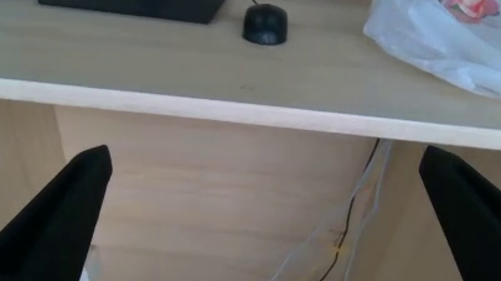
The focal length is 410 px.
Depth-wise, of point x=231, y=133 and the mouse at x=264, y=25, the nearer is the mouse at x=264, y=25.
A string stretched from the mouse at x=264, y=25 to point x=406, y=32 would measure 5.7 inches.
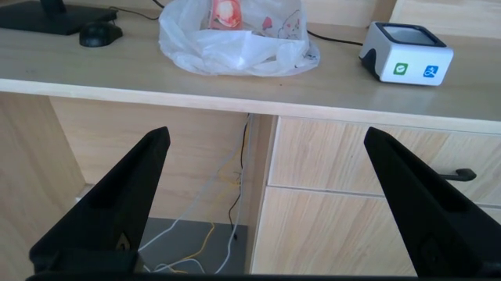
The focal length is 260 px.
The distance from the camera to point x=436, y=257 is 3.2 inches.
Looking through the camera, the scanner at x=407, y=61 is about 14.3 inches away.
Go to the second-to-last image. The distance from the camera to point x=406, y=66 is 17.0 inches.
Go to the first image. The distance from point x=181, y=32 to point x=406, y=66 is 9.6 inches.
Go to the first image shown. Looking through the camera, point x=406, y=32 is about 16.4 inches away.
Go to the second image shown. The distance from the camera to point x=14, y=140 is 30.1 inches.
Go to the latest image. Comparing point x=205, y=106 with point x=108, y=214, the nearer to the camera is point x=108, y=214.
